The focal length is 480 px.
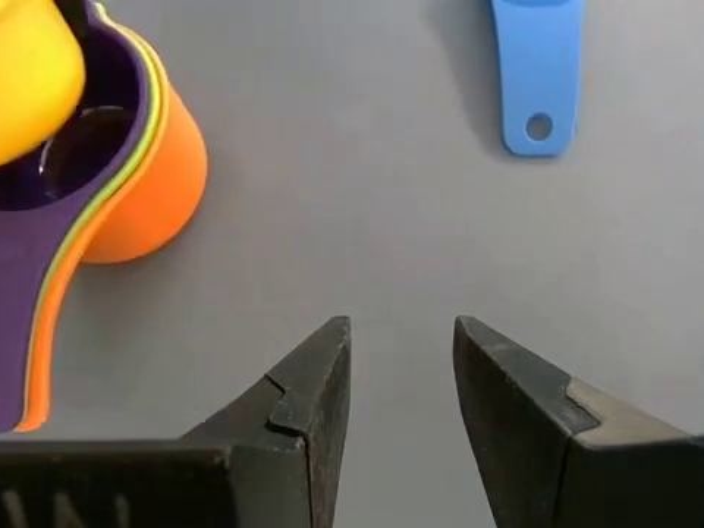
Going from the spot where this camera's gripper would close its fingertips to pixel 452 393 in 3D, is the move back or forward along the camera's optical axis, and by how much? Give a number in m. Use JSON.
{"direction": "forward", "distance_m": 0.086}

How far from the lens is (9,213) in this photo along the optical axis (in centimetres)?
15.3

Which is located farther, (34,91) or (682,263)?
(682,263)

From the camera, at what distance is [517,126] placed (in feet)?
0.665

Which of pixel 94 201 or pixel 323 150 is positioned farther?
pixel 323 150

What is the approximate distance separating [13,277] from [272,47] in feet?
0.560

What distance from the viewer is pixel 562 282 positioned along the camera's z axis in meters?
0.203

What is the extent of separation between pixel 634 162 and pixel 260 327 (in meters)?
0.188

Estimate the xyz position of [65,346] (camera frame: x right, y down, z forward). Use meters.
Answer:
(-0.131, 0.038, 0.221)

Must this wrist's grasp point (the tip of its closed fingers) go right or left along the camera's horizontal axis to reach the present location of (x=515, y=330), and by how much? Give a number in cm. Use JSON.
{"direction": "right", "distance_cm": 5.5}

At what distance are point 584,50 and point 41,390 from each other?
0.274m

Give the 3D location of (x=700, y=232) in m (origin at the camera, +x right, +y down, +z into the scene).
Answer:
(0.154, -0.014, 0.202)

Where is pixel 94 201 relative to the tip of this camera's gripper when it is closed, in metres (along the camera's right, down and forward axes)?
(-0.096, -0.038, 0.044)

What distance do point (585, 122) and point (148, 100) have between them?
192mm

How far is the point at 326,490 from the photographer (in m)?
0.074

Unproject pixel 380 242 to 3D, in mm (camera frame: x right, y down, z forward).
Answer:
(13, -10, 219)

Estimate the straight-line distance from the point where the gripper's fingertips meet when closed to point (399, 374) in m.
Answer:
0.096

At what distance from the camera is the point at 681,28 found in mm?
233

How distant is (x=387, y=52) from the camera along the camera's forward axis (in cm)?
24.6

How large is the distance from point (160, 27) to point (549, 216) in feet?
0.740

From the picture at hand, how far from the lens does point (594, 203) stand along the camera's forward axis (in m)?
0.211

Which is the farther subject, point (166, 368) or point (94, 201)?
point (166, 368)

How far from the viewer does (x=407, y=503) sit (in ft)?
0.608

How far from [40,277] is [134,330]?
74 mm

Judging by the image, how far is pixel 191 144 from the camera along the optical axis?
0.189 meters
